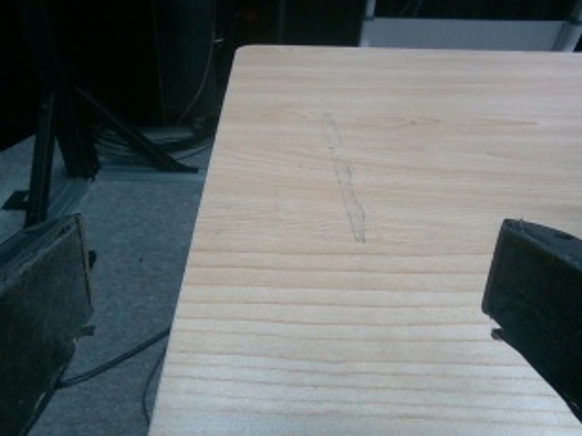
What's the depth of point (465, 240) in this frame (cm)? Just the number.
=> 25.5
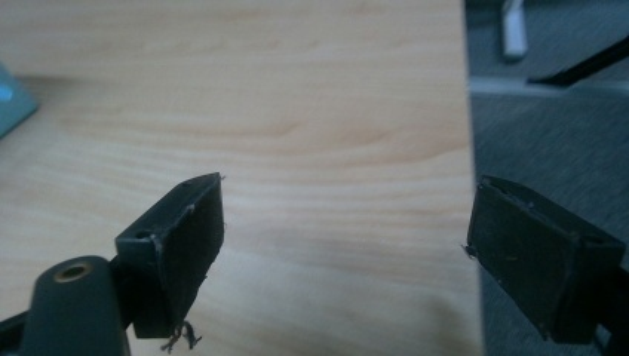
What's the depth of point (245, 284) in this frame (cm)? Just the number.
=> 12.9
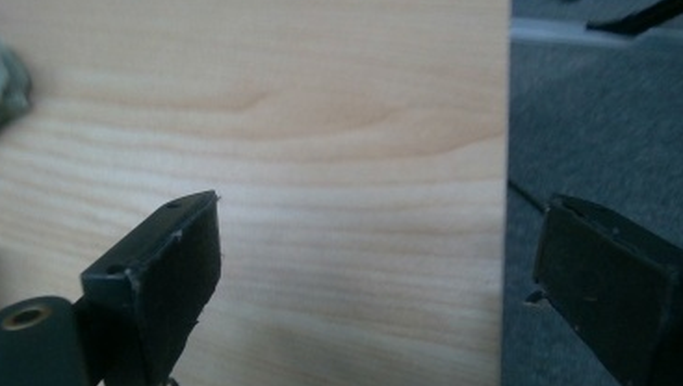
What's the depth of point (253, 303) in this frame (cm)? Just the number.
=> 11.7
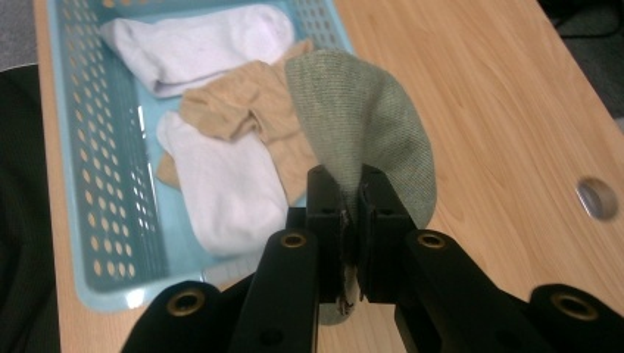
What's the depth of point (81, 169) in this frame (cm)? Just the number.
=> 20.1
